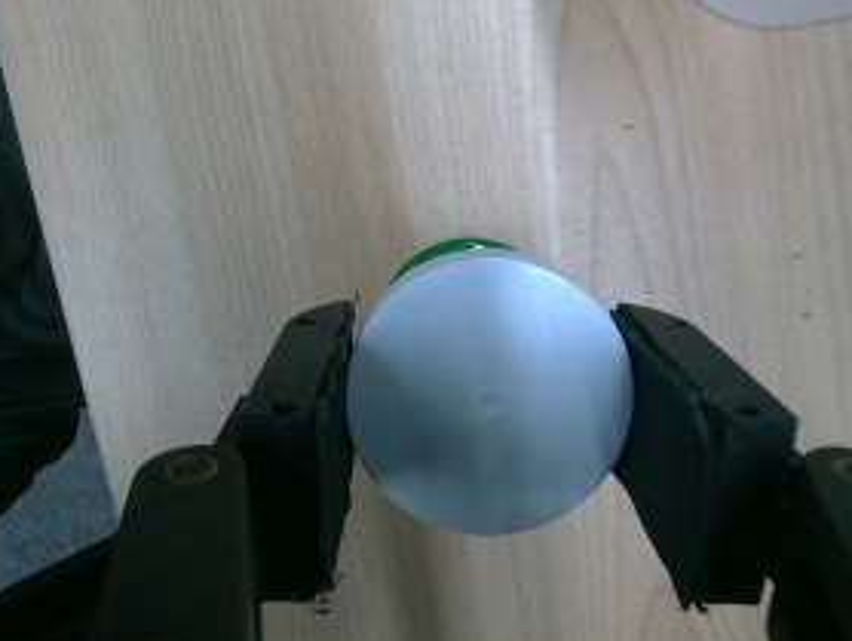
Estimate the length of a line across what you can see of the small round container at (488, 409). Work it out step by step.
Real span ≈ 3.9 cm
Edges: (490, 249), (490, 535)
Span in the image = 535 - 249 = 286 px
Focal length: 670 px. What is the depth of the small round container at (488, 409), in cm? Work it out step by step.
Depth = focal length × real span / span in the image = 670 × 3.9 / 286 = 9.1 cm
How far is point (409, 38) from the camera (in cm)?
14.9
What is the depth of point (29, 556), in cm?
76.0
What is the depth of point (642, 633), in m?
0.171
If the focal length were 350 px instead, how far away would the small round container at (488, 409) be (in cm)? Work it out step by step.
Depth = focal length × real span / span in the image = 350 × 3.9 / 286 = 4.8 cm
